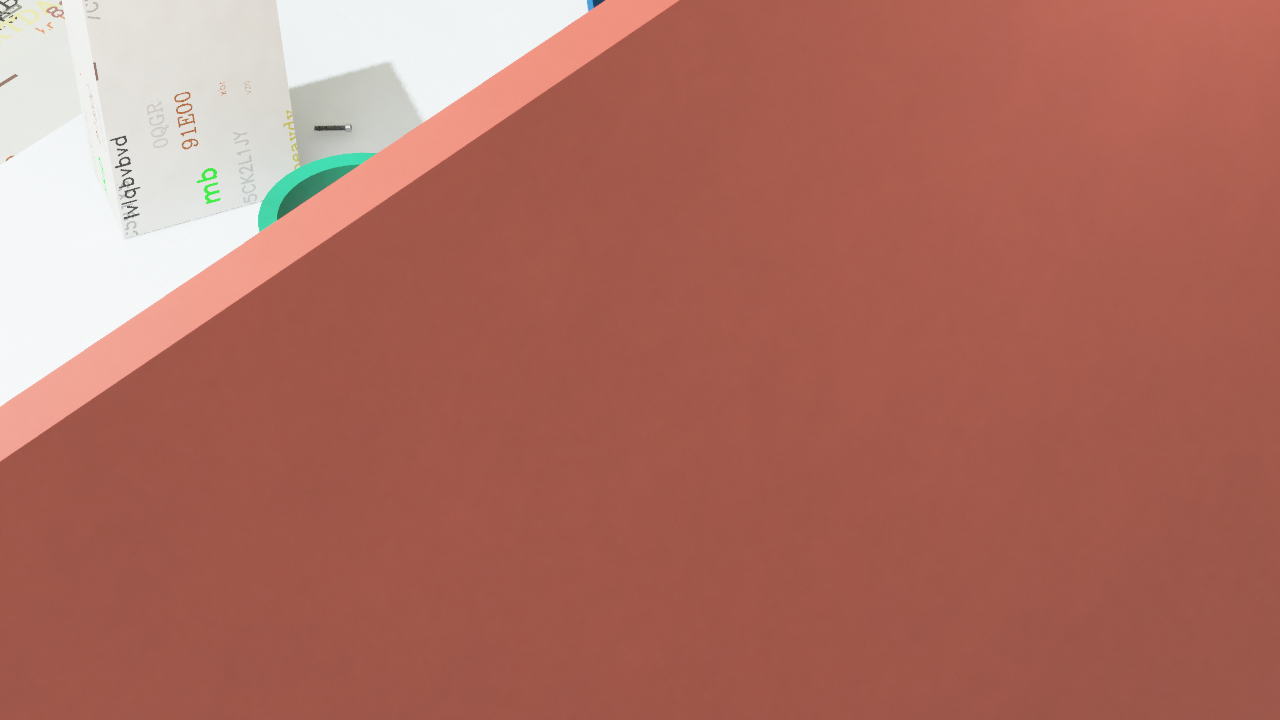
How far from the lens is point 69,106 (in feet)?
11.686

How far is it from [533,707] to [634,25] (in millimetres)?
285

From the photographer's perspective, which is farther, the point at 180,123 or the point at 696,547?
the point at 180,123

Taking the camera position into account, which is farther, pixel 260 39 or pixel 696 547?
pixel 260 39

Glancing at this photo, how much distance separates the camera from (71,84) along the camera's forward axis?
11.756ft

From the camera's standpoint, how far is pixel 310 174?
228.2 centimetres

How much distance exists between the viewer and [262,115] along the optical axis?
2.310m

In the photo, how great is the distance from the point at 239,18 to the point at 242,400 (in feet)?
2.655

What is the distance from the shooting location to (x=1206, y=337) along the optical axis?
196.0 centimetres

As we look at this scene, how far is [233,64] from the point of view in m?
2.283

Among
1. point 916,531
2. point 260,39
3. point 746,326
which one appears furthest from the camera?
point 260,39

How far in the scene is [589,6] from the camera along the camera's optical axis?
2.294m

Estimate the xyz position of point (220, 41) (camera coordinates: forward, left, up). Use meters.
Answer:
(2.271, 0.212, 0.161)

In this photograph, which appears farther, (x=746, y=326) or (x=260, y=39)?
(x=260, y=39)

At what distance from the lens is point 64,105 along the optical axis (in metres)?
3.563

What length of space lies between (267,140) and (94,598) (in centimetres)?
87.2

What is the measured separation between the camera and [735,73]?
1.609 meters

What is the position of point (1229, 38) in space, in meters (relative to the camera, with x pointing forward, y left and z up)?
(1.860, -0.244, 0.133)

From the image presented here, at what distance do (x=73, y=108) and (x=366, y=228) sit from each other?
2.106 metres

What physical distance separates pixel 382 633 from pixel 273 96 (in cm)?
74.9

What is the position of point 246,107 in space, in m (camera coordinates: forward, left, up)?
(2.303, 0.202, 0.129)

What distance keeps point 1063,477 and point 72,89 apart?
1795 millimetres

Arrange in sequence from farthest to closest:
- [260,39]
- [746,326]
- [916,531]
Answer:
1. [260,39]
2. [916,531]
3. [746,326]
